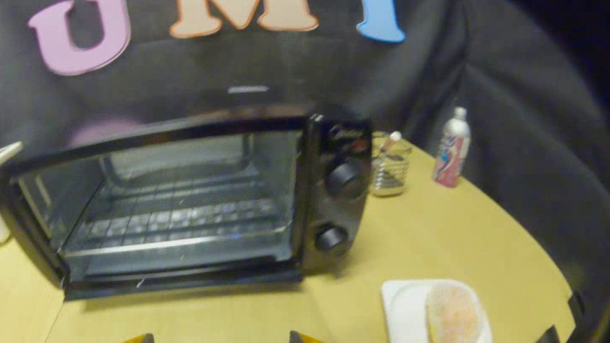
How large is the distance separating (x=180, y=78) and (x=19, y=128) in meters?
0.489

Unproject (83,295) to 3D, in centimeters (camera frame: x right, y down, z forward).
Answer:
(-21.9, 13.5, 18.4)

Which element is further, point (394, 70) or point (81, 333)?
point (394, 70)

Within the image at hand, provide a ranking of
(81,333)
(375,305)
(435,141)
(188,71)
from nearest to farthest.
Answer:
(81,333)
(375,305)
(188,71)
(435,141)

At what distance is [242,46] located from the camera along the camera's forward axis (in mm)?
592

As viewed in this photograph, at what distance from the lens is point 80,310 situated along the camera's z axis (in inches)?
7.33

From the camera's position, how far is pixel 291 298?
26.1cm

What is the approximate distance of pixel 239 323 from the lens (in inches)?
8.59

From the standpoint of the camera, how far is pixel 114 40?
479 mm

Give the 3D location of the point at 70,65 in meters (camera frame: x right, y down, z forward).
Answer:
(-0.524, -0.358, 0.459)

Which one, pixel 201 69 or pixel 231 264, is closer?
pixel 231 264

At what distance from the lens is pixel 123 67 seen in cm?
51.8

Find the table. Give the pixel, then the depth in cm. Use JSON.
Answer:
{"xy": [204, 323], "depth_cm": 21.1}

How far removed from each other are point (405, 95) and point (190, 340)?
865 millimetres

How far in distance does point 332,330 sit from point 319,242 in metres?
0.102

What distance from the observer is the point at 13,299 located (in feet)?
0.539

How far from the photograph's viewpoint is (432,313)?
244mm

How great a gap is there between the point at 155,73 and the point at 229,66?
0.173m
